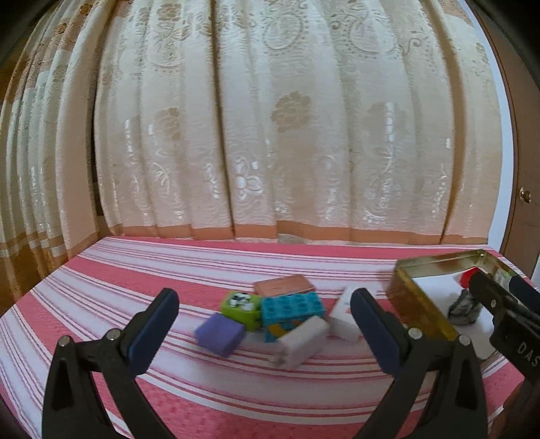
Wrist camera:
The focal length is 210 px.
(1) From the camera, how far is point 155,194 in meters?
Solution: 0.415 m
(2) How far does point 93,216 lie from the point of view of this shot in meters?
Solution: 0.430 m
(3) How far does the camera sit from point 169,175 in meters?
Solution: 0.401 m
(4) distance from camera to point 276,137 in meters?
Solution: 0.382 m
(5) What's the camera's distance to point 227,209 in meters?
Solution: 0.412 m
